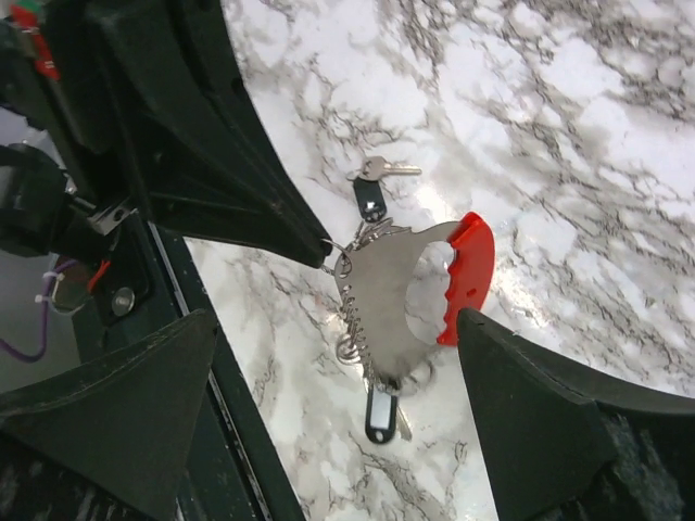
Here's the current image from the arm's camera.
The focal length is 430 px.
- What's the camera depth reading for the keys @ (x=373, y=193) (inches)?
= 14
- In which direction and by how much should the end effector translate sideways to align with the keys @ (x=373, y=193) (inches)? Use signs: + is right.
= 1
